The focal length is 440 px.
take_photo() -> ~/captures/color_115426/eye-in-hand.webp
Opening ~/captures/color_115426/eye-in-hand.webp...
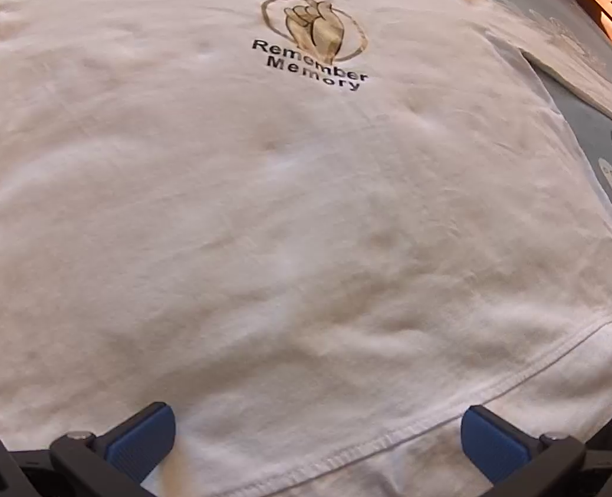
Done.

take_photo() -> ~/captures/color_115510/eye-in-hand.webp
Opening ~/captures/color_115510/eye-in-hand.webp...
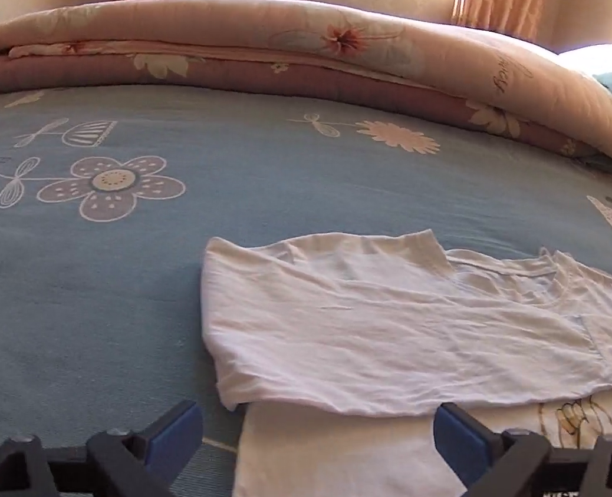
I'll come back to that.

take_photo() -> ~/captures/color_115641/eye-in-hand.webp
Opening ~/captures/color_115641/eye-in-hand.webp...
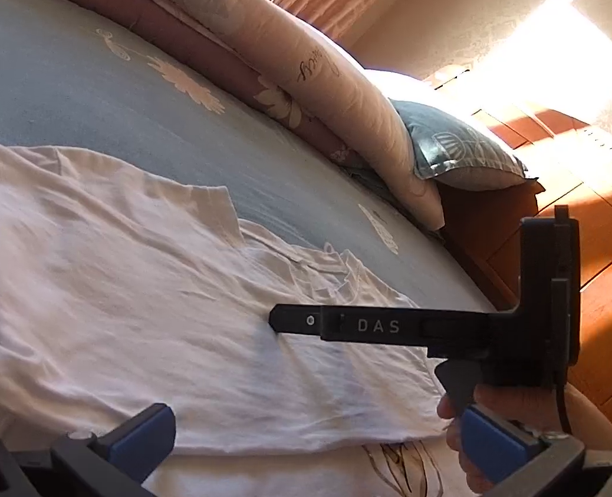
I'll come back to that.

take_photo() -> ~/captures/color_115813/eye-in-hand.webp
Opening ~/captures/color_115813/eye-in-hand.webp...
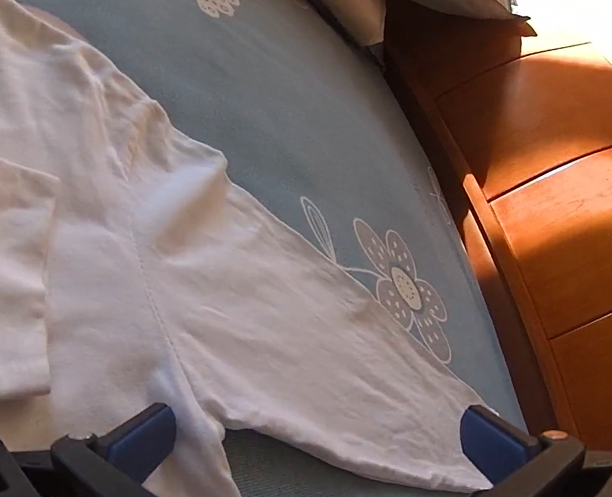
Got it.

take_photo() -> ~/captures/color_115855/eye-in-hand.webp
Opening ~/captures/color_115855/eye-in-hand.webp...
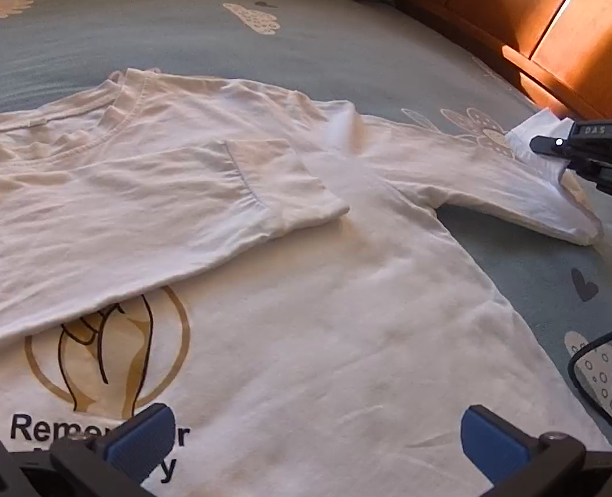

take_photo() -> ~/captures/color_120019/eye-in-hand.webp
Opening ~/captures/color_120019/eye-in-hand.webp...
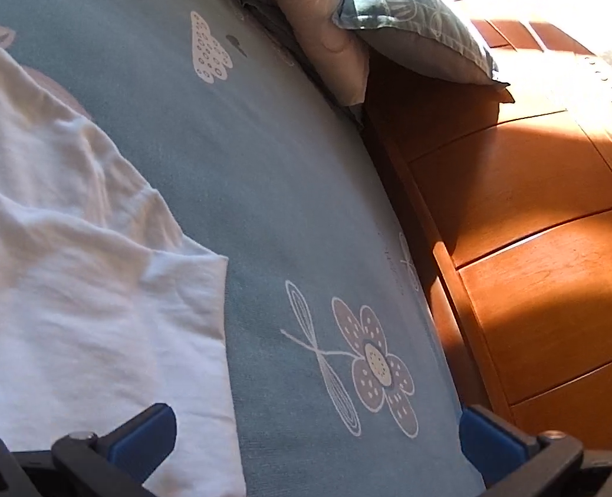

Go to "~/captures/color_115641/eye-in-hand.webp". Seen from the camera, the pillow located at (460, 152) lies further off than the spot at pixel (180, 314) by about 84.8 cm.
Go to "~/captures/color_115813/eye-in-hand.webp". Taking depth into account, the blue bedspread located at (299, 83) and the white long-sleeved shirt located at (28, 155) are 34.3 cm apart.
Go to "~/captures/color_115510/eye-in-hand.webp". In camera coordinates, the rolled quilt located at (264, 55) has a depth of 85.3 cm.
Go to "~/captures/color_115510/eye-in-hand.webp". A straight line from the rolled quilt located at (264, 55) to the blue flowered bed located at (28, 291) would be 71.2 cm long.
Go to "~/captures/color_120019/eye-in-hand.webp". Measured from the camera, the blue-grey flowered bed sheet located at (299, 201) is 43.6 cm away.
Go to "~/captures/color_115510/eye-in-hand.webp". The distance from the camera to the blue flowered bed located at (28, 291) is 30.6 cm.
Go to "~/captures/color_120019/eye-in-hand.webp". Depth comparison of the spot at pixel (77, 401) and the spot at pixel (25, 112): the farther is the spot at pixel (25, 112).
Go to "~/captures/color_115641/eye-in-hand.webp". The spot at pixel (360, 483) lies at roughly 20.3 cm from the camera.
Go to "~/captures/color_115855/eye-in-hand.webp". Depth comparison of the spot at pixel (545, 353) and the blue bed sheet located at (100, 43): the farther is the blue bed sheet located at (100, 43).
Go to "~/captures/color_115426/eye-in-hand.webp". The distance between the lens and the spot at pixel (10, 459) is 7.0 cm.
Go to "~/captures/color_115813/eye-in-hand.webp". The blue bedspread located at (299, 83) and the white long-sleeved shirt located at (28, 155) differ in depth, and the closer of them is the white long-sleeved shirt.
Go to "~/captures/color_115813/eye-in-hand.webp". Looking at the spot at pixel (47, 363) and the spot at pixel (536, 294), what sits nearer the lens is the spot at pixel (47, 363).
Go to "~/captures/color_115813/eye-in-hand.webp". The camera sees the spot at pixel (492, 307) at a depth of 64.6 cm.
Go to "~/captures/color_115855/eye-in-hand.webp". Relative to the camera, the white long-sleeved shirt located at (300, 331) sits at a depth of 20.8 cm.
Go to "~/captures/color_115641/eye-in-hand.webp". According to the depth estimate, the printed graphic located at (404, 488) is 22.4 cm from the camera.
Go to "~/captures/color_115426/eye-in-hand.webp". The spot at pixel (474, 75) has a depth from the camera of 32.6 cm.
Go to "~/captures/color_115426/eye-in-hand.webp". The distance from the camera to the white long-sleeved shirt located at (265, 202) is 19.7 cm.
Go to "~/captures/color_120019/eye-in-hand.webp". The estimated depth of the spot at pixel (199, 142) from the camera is 31.3 cm.
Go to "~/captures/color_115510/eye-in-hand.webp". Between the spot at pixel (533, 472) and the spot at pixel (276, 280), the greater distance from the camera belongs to the spot at pixel (276, 280).
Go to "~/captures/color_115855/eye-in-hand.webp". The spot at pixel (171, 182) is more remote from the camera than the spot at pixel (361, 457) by 8.3 cm.
